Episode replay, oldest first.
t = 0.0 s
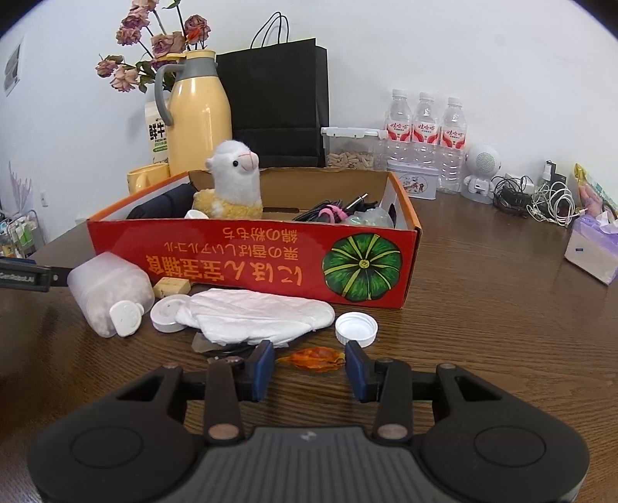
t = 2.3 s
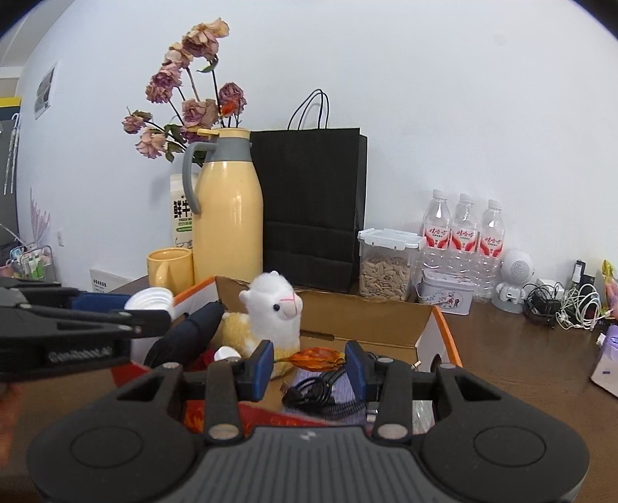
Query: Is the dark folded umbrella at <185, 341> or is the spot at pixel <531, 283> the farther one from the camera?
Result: The spot at pixel <531, 283> is farther.
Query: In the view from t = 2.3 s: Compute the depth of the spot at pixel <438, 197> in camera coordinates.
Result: Roughly 54.6 cm from the viewpoint.
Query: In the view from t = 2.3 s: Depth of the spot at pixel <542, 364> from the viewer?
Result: Approximately 32.8 cm.
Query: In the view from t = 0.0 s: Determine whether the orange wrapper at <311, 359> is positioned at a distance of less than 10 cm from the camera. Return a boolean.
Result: False
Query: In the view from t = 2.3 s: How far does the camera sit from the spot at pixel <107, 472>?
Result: It's 3.5 cm away.
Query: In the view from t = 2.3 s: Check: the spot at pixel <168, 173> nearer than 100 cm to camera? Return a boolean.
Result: True
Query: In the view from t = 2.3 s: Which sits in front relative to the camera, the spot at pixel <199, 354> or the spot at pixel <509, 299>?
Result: The nearer one is the spot at pixel <199, 354>.
